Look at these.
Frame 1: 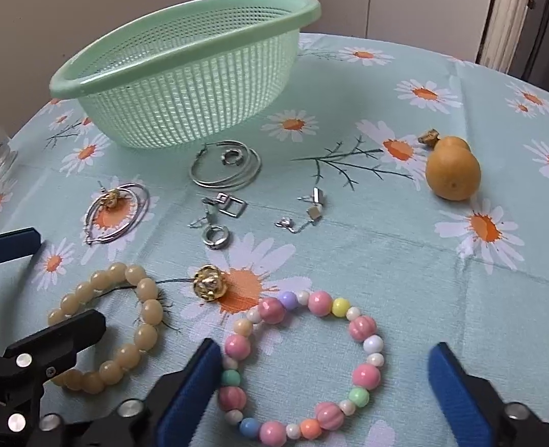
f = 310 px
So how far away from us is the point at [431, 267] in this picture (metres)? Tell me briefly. It's roughly 0.13 meters from the lens.
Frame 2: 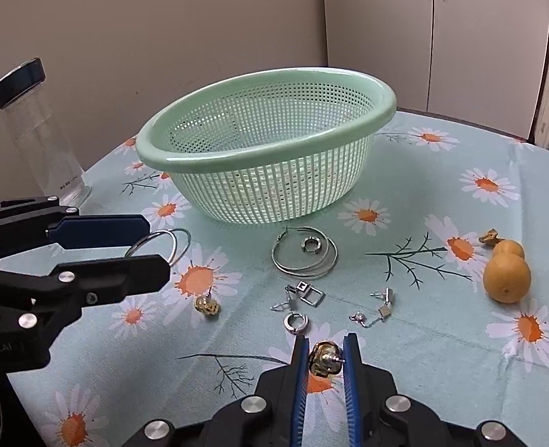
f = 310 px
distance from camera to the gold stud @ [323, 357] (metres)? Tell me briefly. Close to 0.12 meters.
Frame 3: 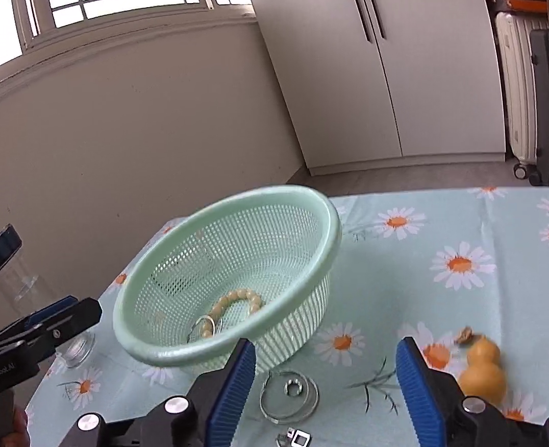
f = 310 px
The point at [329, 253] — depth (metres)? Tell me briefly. It's about 0.20 meters away.
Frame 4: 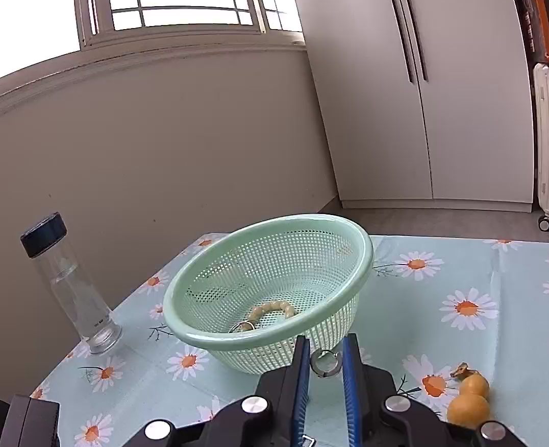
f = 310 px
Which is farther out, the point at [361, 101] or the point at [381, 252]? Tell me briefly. The point at [361, 101] sits farther back.
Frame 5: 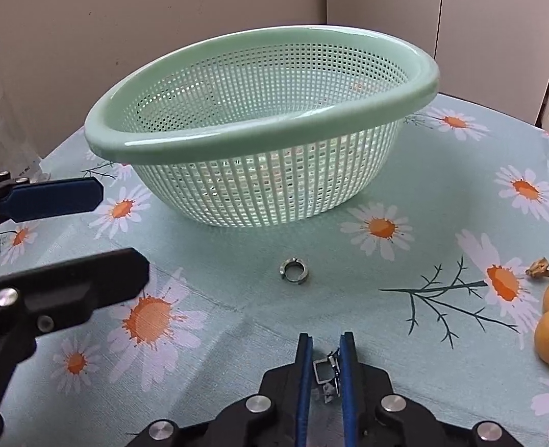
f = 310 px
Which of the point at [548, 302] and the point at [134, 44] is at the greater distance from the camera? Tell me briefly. The more distant is the point at [134, 44].
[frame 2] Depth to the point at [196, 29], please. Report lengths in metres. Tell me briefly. Close to 0.80 meters.
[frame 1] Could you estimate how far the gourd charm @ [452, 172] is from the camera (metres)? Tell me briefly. That's 0.14 meters.
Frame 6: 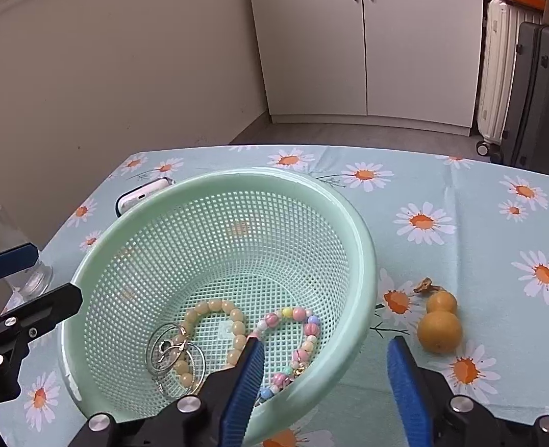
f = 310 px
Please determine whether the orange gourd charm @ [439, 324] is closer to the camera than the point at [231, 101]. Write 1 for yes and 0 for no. 1
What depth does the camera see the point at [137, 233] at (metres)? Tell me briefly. It's about 0.24 meters away.
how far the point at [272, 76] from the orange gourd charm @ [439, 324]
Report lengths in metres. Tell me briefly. Looks like 1.51 meters.
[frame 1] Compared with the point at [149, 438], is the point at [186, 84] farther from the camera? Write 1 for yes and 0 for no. 1
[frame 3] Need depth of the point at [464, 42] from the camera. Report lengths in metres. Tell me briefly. It's roughly 0.95 meters from the lens.
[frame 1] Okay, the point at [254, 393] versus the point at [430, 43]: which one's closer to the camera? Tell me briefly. The point at [254, 393] sits closer.
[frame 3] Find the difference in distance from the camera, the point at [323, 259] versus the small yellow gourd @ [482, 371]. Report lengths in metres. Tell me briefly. The point at [323, 259] is 0.06 meters farther back.
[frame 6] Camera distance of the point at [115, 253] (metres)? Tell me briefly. Close to 0.23 meters.
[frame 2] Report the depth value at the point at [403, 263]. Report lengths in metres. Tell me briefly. Roughly 0.19 meters.
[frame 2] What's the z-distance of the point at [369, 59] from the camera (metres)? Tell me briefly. Roughly 1.29 meters.
